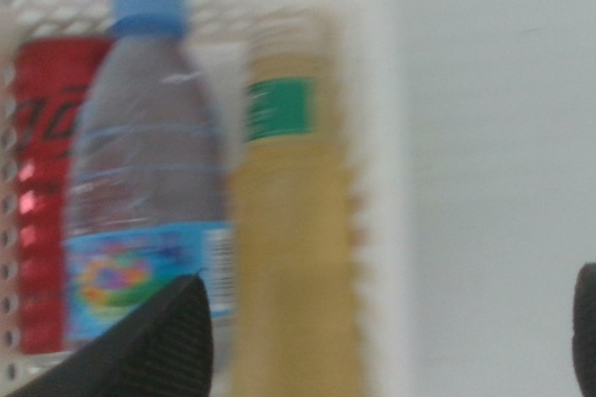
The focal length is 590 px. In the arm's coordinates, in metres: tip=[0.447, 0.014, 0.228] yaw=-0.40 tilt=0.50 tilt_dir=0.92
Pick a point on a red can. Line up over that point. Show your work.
Red can: at (44, 188)
Going straight down, the gripper lands at: (342, 272)
Offset right in the picture ≈ -0.139 m
Offset up in the picture ≈ 0.042 m
Picture right, in the arm's axes = (cos(yaw), sin(yaw)) = (cos(-0.40), sin(-0.40)) = (0.921, -0.389)
Picture up, in the arm's axes = (-sin(yaw), cos(yaw)) = (0.389, 0.921)
Move = offset right × picture right + offset up × picture up = -0.139 × (0.921, -0.389) + 0.042 × (0.389, 0.921) = (-0.112, 0.093) m
New position = tip + move = (0.447, 0.014) + (-0.112, 0.093) = (0.335, 0.107) m
Length of the move = √((-0.112)² + 0.093²) = 0.146 m
Lined up already (within 0.02 m)? 0.146 ≥ 0.02, so no
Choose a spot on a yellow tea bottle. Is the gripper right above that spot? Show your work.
Yellow tea bottle: at (295, 226)
Going straight down, the gripper lands at: (342, 272)
Offset right in the picture ≈ -0.020 m
Offset up in the picture ≈ 0.020 m
Picture right, in the arm's axes = (cos(yaw), sin(yaw)) = (cos(-0.40), sin(-0.40)) = (0.921, -0.389)
Picture up, in the arm's axes = (-sin(yaw), cos(yaw)) = (0.389, 0.921)
Move = offset right × picture right + offset up × picture up = -0.020 × (0.921, -0.389) + 0.020 × (0.389, 0.921) = (-0.011, 0.026) m
New position = tip + move = (0.447, 0.014) + (-0.011, 0.026) = (0.436, 0.040) m
Length of the move = √((-0.011)² + 0.026²) = 0.028 m
Lined up (within 0.02 m)? 0.028 ≥ 0.02, so no
